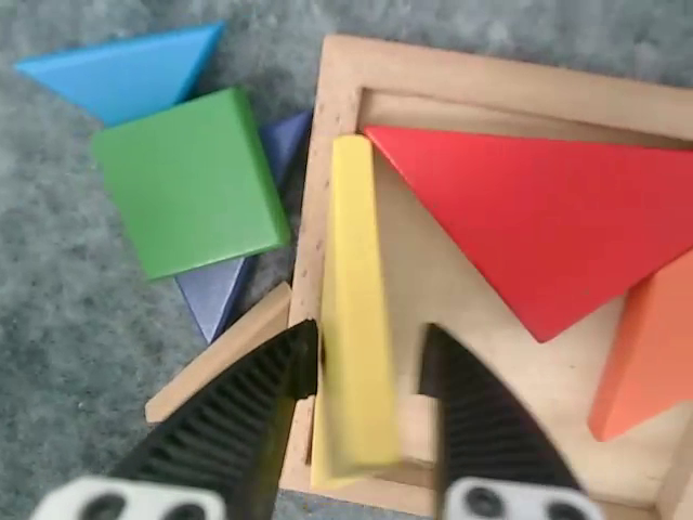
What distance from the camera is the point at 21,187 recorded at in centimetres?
12.9

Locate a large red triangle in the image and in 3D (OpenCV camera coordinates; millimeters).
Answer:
(541,217), at (42, -10, 111)

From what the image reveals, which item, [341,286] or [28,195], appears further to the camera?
[28,195]

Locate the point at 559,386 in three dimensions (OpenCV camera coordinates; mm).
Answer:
(54, 34, 131)

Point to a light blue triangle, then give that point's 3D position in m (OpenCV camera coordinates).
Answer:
(125, 70), at (-0.052, -0.042, 0.109)

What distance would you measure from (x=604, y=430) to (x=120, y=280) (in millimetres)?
135

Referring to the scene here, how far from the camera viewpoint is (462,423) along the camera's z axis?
92mm

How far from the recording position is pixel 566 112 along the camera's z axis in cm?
10.6

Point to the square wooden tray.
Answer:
(520, 86)

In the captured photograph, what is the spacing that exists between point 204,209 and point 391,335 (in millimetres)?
58

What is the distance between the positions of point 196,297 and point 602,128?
105 millimetres

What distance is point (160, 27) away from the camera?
11.5 centimetres

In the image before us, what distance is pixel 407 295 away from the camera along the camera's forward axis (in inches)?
5.02

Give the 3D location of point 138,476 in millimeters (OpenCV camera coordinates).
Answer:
(-35, 34, 78)

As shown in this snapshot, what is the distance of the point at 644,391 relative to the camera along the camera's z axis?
0.122 meters

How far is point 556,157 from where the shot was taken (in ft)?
0.350

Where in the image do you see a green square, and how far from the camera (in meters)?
[190,179], 0.109 meters

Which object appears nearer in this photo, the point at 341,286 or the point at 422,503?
the point at 341,286

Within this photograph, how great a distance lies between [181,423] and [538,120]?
0.097m

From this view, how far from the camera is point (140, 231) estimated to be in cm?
11.4

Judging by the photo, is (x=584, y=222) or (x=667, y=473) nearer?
(x=584, y=222)
